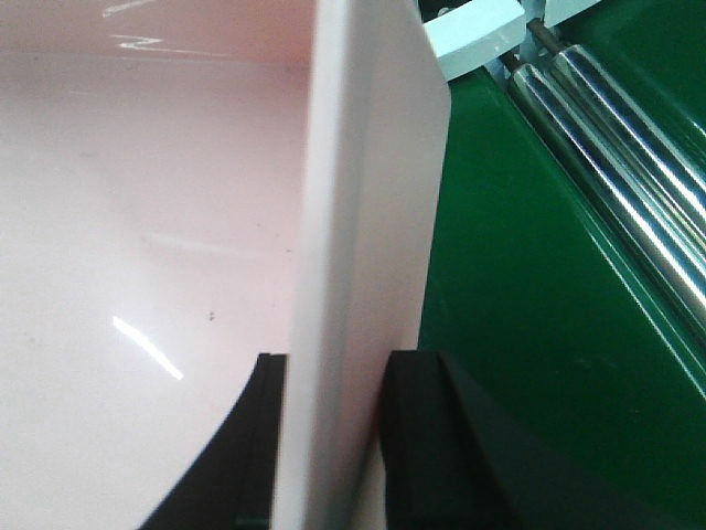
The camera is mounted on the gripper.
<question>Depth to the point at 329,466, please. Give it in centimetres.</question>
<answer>8.1 cm</answer>
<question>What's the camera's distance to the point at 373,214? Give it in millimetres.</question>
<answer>105 mm</answer>
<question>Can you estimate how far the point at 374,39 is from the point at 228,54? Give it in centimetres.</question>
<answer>11.8 cm</answer>
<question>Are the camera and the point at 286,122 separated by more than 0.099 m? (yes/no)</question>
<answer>yes</answer>
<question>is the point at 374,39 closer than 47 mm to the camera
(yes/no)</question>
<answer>no</answer>
